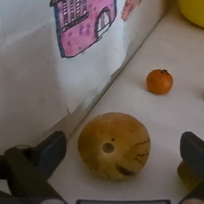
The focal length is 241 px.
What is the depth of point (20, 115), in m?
0.123
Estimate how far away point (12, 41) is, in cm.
11.0
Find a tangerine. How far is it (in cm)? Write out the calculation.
Pixel: (159, 81)
Opposite edges: (145, 82), (173, 82)
Apparent size = 173 - 145 = 28 px
Actual size: about 3.0 cm
Distance from the camera = focal length * actual size / apparent size = 241 * 3.0 / 28 = 25.8 cm
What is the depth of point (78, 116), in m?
0.212
